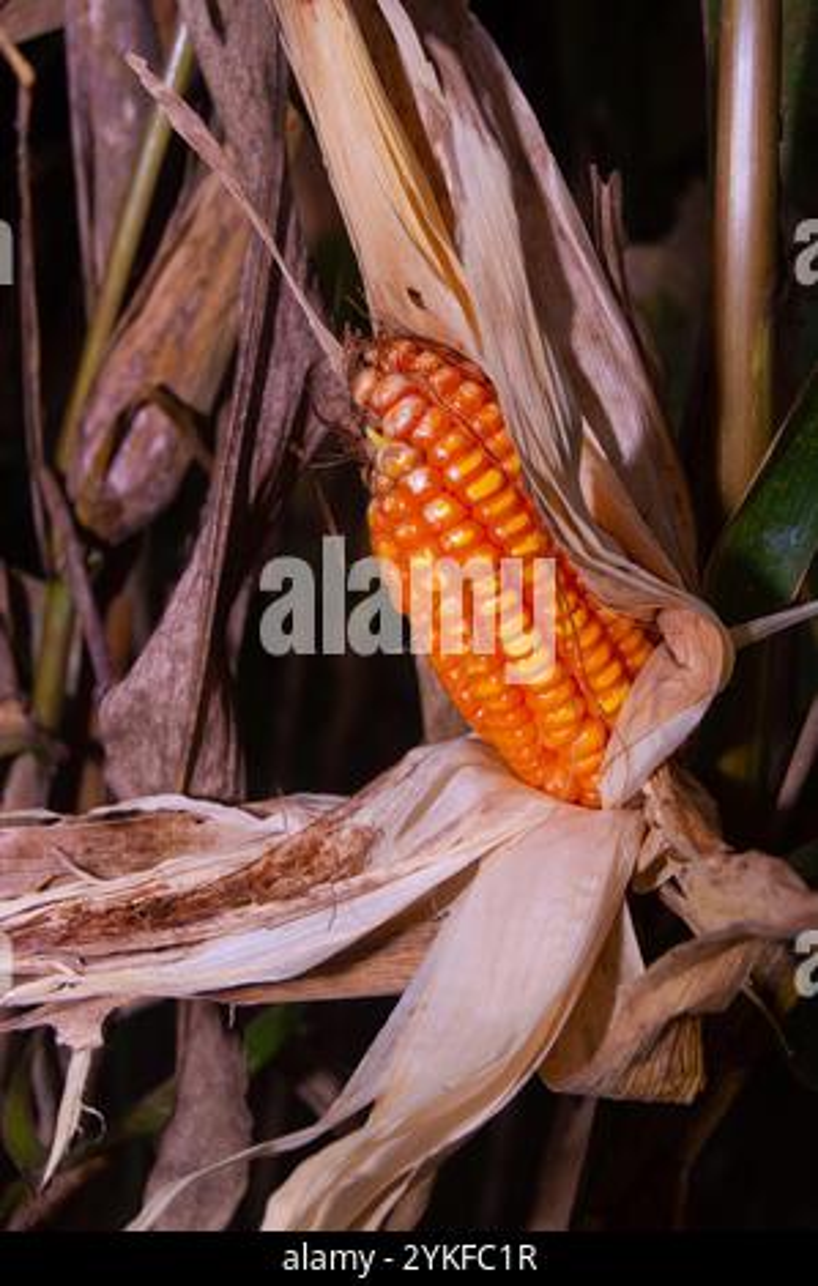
the corn cob measured length - 14.9 centimeters
the withered leaf blade located at 168,362 measured width - 4.4 centimeters
distance between the withered leaf blade located at 168,362 and the dried leaf located at 228,523 - 15.8 centimeters
the corn cob width - 4.8 centimeters
